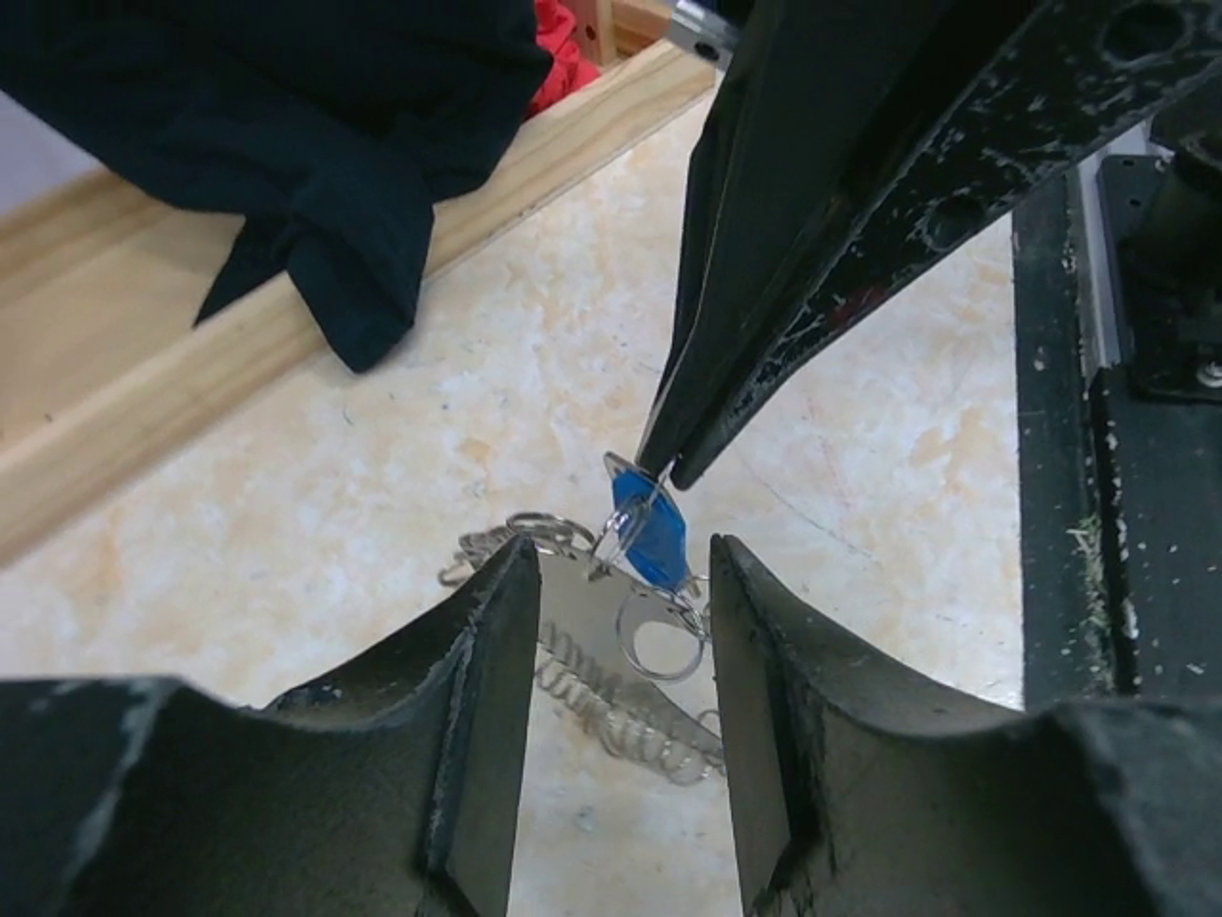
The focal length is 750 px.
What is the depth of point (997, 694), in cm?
30.5
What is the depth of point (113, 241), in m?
0.538
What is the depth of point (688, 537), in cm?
36.3
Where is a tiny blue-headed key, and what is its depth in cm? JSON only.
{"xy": [652, 530], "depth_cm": 17.4}
